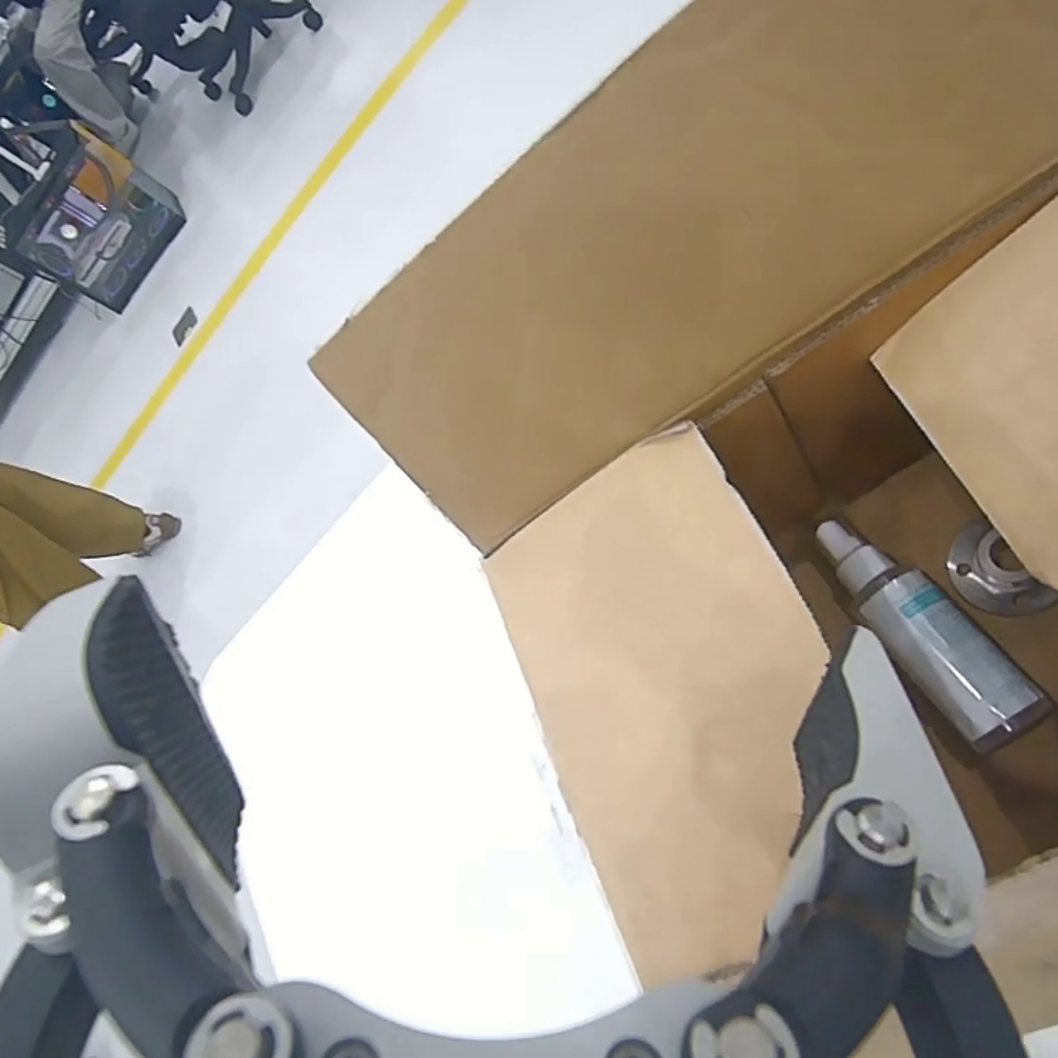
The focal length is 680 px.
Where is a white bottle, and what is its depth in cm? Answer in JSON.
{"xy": [938, 645], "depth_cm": 32.6}
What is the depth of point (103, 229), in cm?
239.3
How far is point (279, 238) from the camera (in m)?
2.063
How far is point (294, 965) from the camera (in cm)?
56.0
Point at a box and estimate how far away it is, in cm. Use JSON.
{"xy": [869, 246], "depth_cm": 26.1}
